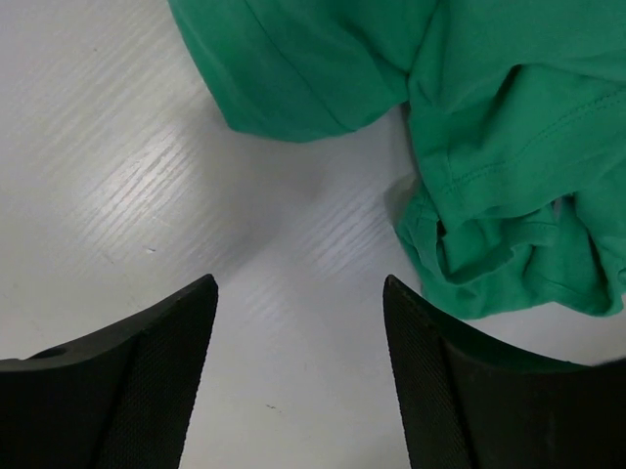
* **camera range to the point at column 395, row 228:** 20 cm
* **range to the point at column 545, row 343:** 26 cm
* **camera range gap the point at column 17, row 121 over the point at column 66, row 447:** 10 cm
* **camera proximity the point at column 124, row 290 vs the point at column 373, row 432:** the point at column 124, row 290
* **viewer distance to the point at column 7, row 297:** 19 cm
* **real distance the point at column 373, row 432 to the point at column 17, row 121:** 27 cm
* **3D distance between the point at column 395, row 228 and the point at column 7, row 297:** 20 cm
